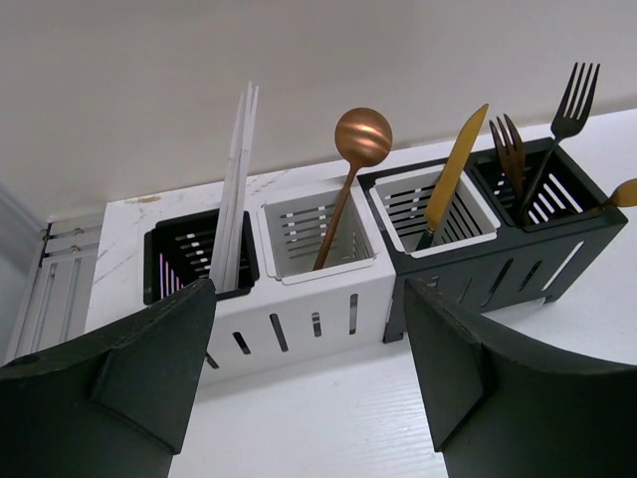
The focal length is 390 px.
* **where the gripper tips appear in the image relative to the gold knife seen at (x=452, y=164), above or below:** Below.
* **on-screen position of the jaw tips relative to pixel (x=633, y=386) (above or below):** Above.
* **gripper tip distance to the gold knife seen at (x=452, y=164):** 22.8 cm.
